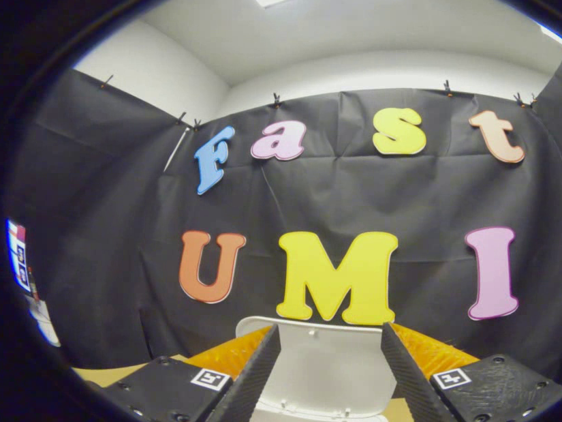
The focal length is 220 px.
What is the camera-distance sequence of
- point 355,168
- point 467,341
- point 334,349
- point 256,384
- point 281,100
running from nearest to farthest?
point 256,384, point 334,349, point 467,341, point 355,168, point 281,100

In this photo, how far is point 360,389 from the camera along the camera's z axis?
0.154 metres

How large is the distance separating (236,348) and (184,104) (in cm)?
194.4

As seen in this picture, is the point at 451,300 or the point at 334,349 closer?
the point at 334,349

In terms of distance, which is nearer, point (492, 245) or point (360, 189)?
point (492, 245)

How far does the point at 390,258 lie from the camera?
508mm

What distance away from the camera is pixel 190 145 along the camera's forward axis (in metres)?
1.124

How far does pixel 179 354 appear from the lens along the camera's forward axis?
68.9cm

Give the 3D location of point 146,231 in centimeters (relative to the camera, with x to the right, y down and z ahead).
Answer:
(-68.6, 9.1, 92.4)

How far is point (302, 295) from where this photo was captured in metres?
0.579

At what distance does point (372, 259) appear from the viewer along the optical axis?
52.8 cm

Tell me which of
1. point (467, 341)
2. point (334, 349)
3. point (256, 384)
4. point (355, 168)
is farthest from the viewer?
point (355, 168)

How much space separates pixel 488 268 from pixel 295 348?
536mm

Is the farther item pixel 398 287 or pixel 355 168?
pixel 355 168

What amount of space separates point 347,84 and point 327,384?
169.6 cm

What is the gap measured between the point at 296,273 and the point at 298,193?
0.287 metres

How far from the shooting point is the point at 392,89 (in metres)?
0.707

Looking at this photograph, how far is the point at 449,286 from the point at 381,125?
0.651 m

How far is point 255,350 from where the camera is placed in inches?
4.13

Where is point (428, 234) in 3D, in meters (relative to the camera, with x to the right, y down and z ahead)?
(0.392, 0.066, 0.485)

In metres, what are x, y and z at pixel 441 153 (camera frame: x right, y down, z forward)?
(0.503, -0.231, 0.541)

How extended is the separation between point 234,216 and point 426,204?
65.0 centimetres

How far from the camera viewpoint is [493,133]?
1.403 feet
